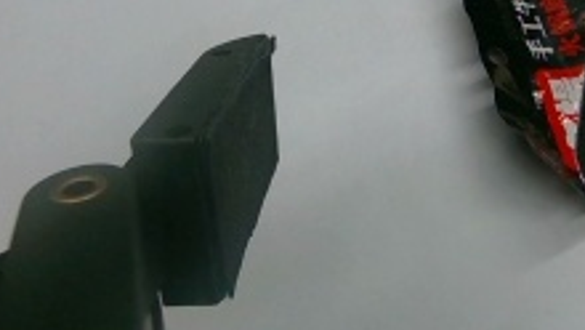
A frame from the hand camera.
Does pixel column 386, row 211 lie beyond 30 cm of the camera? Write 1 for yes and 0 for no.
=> 0
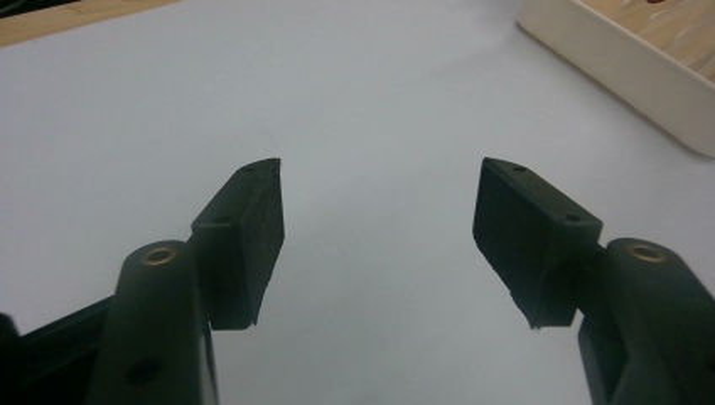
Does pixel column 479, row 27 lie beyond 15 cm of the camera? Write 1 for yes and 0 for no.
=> 1
